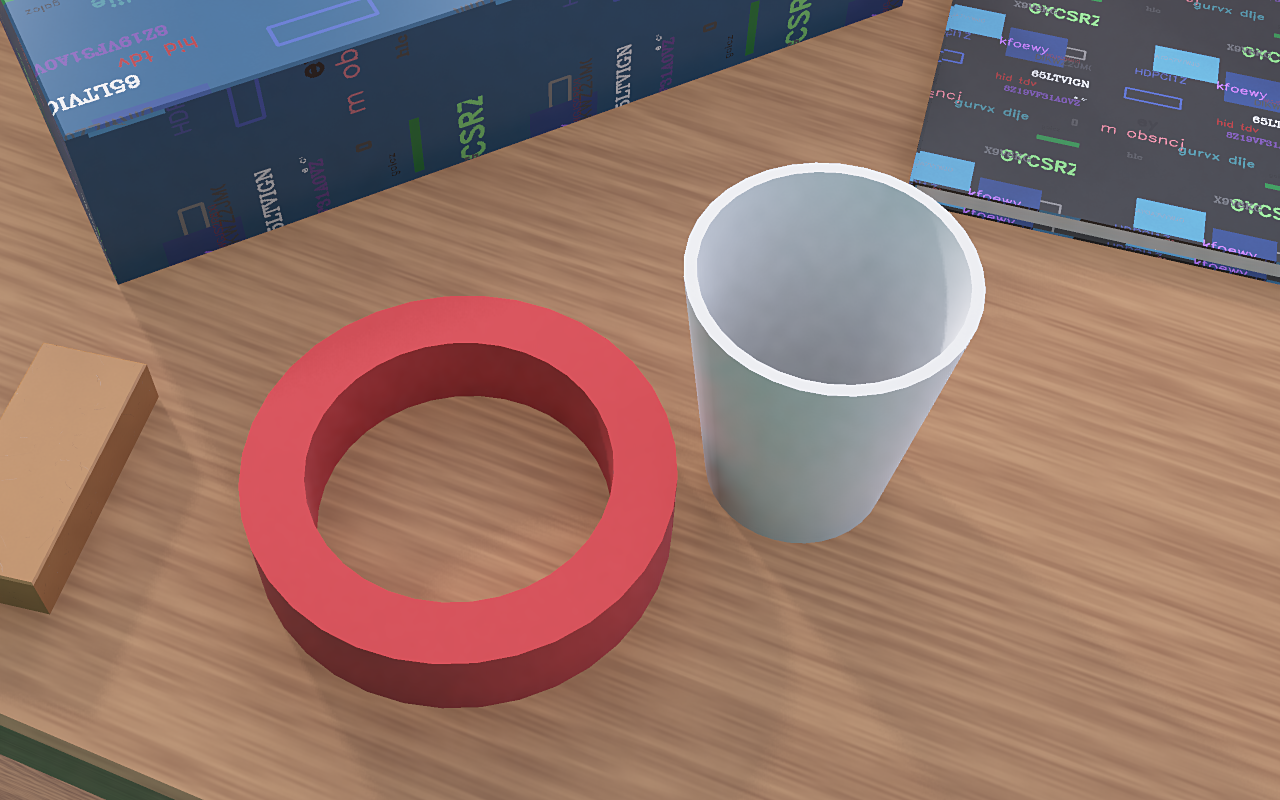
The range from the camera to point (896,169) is 487 millimeters.
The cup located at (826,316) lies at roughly 410 millimeters from the camera.
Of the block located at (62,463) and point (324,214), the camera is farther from point (324,214).
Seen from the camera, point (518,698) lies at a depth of 381 millimeters.
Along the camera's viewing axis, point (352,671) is 376 millimeters out.
